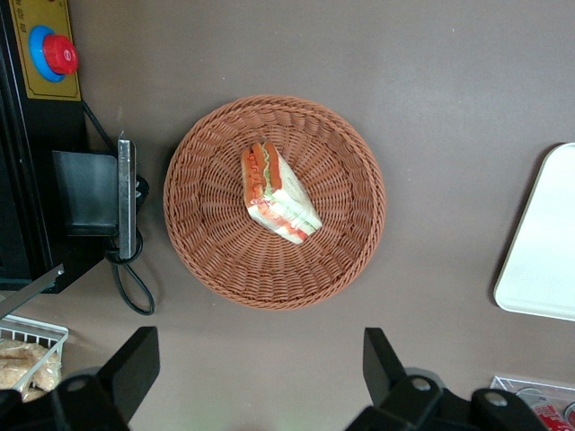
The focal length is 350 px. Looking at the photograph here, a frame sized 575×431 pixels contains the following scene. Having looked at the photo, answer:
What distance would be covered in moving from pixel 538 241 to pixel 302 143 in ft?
1.27

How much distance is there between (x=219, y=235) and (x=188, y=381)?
0.29 m

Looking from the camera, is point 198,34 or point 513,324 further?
point 513,324

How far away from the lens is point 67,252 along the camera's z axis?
0.44m

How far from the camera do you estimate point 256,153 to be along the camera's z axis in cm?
44.0

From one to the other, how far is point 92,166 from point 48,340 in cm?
34.2

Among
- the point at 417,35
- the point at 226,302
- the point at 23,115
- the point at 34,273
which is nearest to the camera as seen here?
the point at 23,115

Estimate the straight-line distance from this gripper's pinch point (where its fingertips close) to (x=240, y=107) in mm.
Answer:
324

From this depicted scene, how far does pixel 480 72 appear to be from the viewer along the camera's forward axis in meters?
0.46

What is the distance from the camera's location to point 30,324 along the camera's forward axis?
58.0cm

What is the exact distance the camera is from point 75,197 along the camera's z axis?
0.44 meters

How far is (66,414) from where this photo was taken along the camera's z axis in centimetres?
9.1

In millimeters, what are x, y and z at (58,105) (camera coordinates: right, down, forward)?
(-281, -140, 421)

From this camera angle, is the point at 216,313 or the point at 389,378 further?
the point at 216,313

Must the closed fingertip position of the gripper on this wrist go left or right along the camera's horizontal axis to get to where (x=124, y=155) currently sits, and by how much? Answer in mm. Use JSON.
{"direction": "left", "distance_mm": 186}

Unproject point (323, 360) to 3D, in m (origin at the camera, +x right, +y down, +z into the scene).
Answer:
(0.058, 0.241, 0.596)

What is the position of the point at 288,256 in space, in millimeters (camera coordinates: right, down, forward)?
(-2, 54, 526)

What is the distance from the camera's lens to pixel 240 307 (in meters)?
0.57

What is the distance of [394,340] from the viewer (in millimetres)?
582

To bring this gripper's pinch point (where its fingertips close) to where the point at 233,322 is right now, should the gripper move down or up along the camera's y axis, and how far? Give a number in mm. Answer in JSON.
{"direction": "down", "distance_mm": 118}

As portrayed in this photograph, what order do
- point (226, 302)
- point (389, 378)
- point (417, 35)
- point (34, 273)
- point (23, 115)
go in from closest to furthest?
point (389, 378) → point (23, 115) → point (34, 273) → point (417, 35) → point (226, 302)

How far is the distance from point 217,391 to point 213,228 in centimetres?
31.2

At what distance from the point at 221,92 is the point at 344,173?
20.1cm

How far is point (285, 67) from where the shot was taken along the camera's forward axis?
1.507 ft

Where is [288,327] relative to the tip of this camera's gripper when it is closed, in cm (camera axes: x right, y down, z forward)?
(1.0, 12.5, 41.4)

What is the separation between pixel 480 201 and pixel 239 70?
389 mm
